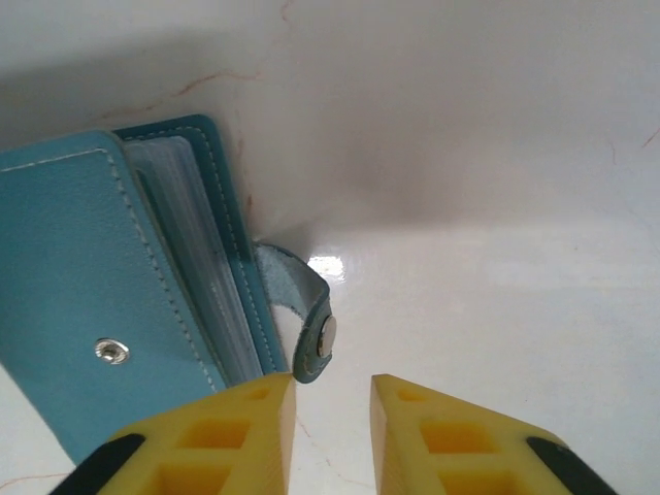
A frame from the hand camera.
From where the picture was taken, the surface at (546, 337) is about 5.9in away.
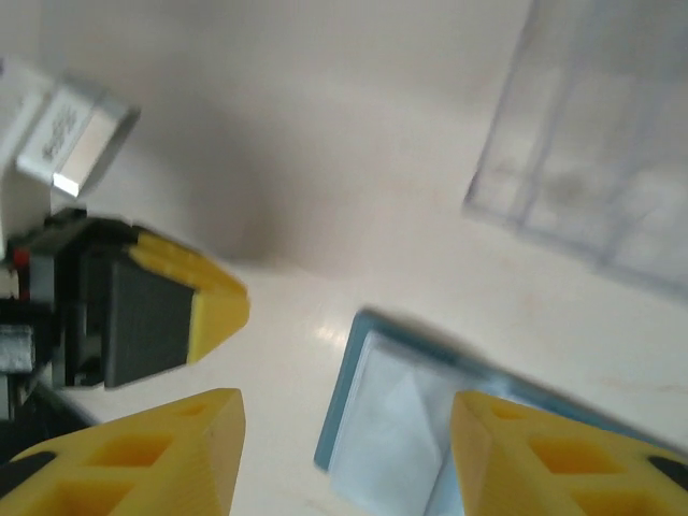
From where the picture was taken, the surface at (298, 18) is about 9.1in away.
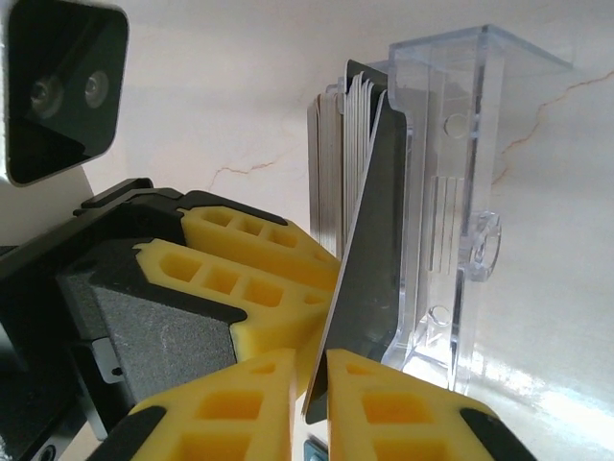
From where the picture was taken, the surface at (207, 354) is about 3.5in away.
